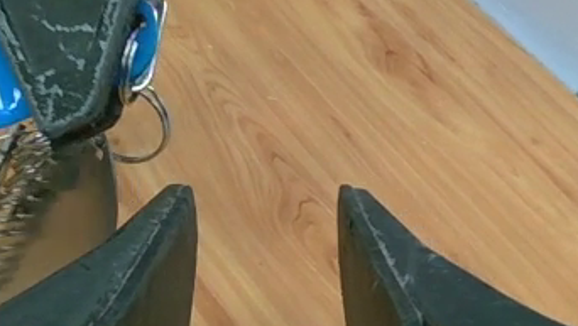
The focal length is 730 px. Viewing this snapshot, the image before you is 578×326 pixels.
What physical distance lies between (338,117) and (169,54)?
137 millimetres

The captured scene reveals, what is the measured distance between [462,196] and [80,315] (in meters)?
0.487

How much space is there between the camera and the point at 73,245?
0.517 ft

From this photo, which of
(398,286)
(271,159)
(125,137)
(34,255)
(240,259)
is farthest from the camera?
(271,159)

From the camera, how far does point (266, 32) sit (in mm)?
593

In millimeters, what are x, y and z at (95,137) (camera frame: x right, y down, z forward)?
(-42, -6, 156)

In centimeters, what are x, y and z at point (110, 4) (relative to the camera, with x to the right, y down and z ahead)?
(-3.5, -3.2, 14.2)

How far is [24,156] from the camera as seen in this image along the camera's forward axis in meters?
0.155

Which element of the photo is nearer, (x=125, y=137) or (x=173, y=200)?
(x=173, y=200)

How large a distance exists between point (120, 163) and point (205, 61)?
0.406ft

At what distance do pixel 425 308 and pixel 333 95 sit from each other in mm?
492

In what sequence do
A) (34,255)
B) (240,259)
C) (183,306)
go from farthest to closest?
1. (240,259)
2. (34,255)
3. (183,306)

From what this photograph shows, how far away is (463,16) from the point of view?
2.334 feet

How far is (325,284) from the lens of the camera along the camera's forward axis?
0.455m

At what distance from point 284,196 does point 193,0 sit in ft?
0.651

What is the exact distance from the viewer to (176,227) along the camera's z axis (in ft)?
0.403

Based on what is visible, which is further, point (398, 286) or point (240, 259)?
point (240, 259)

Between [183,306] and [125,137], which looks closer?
[183,306]

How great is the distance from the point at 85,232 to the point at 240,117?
0.366 meters

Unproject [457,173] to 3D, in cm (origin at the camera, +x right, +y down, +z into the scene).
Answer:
(12.9, 0.7, 56.1)

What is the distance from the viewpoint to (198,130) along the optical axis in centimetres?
49.9

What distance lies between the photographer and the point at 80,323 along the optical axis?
0.081m

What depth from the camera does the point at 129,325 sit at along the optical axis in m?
0.086
